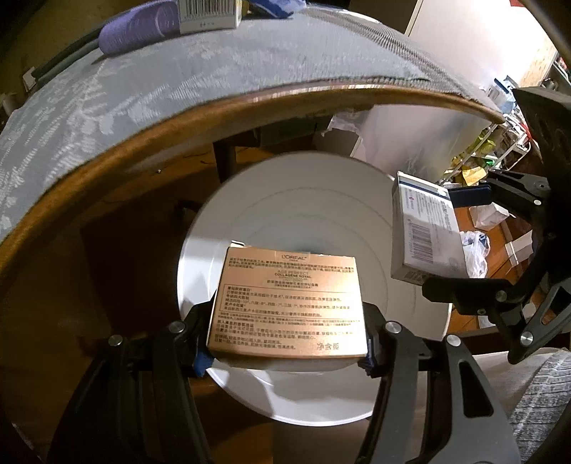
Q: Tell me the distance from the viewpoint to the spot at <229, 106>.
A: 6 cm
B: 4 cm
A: A
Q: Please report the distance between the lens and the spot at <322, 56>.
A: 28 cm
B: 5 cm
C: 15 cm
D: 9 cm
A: D
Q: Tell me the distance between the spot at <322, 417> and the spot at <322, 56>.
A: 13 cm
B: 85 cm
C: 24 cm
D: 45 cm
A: C
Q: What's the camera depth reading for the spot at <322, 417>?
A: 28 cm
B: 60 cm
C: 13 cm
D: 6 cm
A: C
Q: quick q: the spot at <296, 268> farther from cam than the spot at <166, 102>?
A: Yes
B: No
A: A
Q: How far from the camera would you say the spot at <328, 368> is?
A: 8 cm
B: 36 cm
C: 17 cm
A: A
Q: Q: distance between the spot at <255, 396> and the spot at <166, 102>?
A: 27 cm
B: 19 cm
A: B
